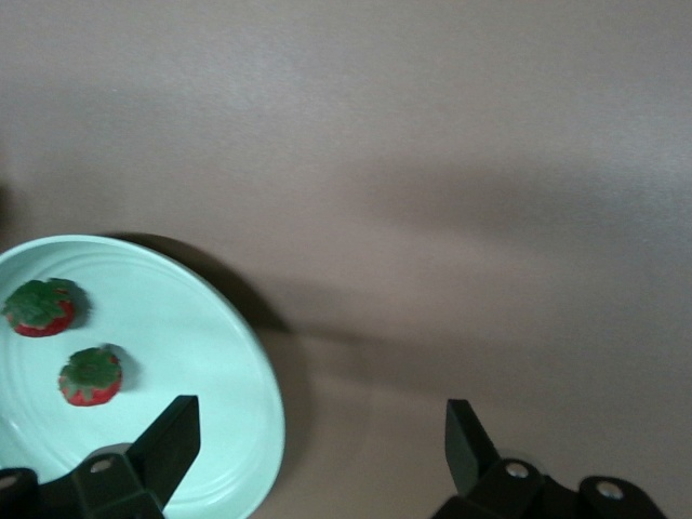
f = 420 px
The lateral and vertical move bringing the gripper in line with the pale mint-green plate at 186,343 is 8.3 cm left and 1.0 cm up.
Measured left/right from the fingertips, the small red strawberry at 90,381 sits 13.0 cm left.
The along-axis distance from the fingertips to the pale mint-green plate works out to 7.7 cm.
